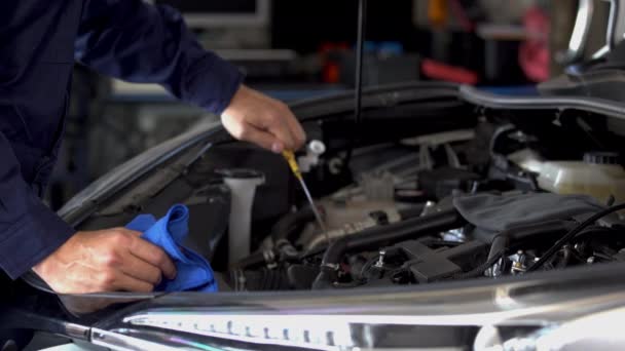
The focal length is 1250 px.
> Estimate depth: the plastic reservoir tank at (578, 174). Use centimeters. A rough figure will do. Don't use digits.
Two hundred one centimetres.
